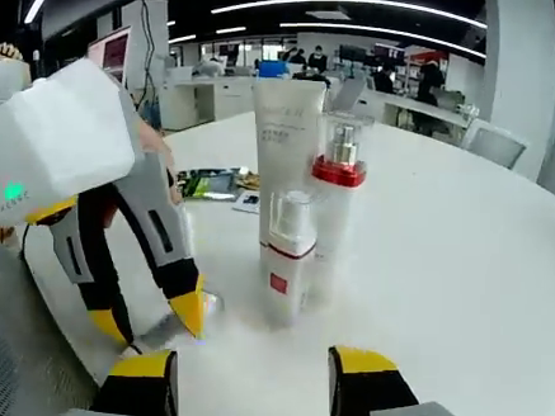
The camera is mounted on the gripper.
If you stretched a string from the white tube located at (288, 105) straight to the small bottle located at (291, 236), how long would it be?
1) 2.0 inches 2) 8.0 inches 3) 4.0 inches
3
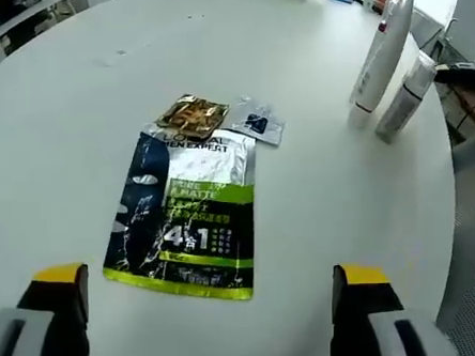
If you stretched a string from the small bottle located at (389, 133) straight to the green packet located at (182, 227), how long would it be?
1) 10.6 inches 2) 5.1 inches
1
